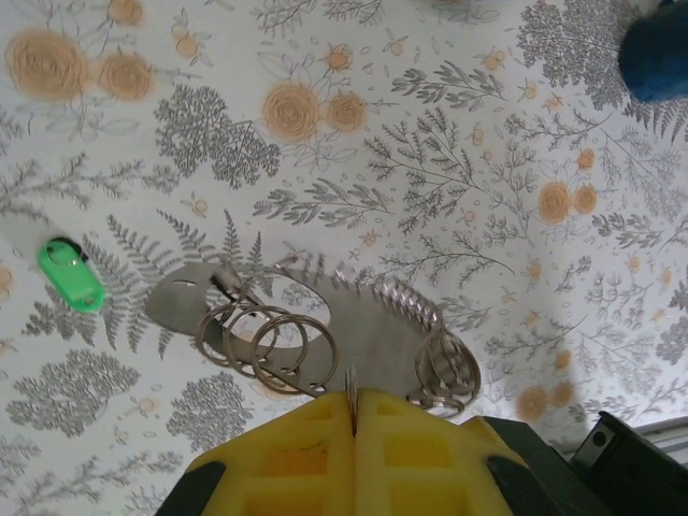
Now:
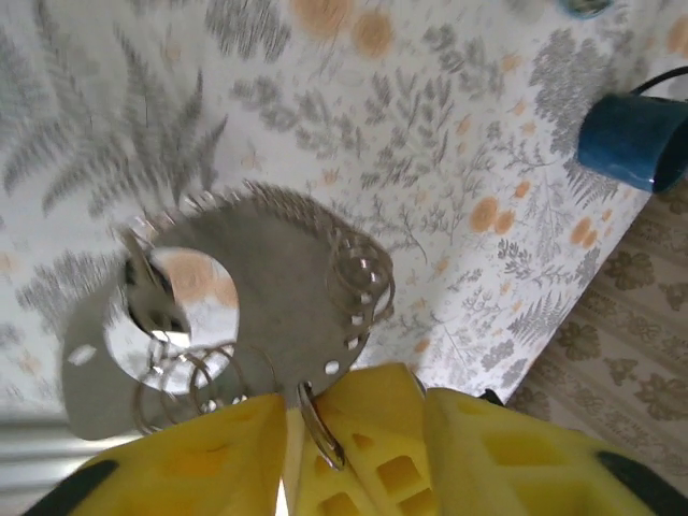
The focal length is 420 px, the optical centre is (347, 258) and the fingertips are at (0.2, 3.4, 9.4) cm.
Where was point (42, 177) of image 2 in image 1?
[152, 331]
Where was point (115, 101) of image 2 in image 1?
[178, 261]
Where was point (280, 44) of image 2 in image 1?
[274, 161]
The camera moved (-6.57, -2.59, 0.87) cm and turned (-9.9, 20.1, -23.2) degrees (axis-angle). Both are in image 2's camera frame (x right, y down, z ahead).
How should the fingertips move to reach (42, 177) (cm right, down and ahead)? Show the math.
Same point in image 1: (152, 331)
Lens distortion: small
Corrected for the turn = (152, 331) rotated by (9.9, -20.1, 23.2) degrees = (-72, 127)
Parallax in x = -72 - 42 = -114 px
Pixels from centre = -72 - 347 = -419 px
Depth = (focal length * move right - pixels from centre * move ahead) / parallax = (420 * (-6.57) - (-419) * 0.87) / (-114) = (-2759.4 - (-364.53)) / (-114) = -2394.87 / (-114) = 21.0 cm
Right of the camera ≈ -15.4 cm
Down from the camera ≈ -4.1 cm
Offset = (right, down, depth) - fingertips = (-15.4, -4.1, 21.0) - (0.2, 3.4, 9.4) = (-15.6, -7.5, 11.6) cm
Between the fingers? no
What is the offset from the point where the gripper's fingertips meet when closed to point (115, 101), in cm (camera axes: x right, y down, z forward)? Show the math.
Same point in image 1: (178, 261)
Lens distortion: small
Corrected for the turn = (178, 261) rotated by (9.9, -20.1, 23.2) degrees = (-2, 59)
Parallax in x = -2 - 115 = -117 px
Pixels from centre = -2 - 347 = -349 px
Depth = (focal length * move right - pixels from centre * move ahead) / parallax = (420 * (-6.57) - (-349) * 0.87) / (-117) = (-2759.4 - (-303.63)) / (-117) = -2455.77 / (-117) = 21.0 cm
Right of the camera ≈ -11.8 cm
Down from the camera ≈ -8.0 cm
Offset = (right, down, depth) - fingertips = (-11.8, -8.0, 21.0) - (0.2, 3.4, 9.4) = (-12.0, -11.4, 11.6) cm
Between the fingers? no
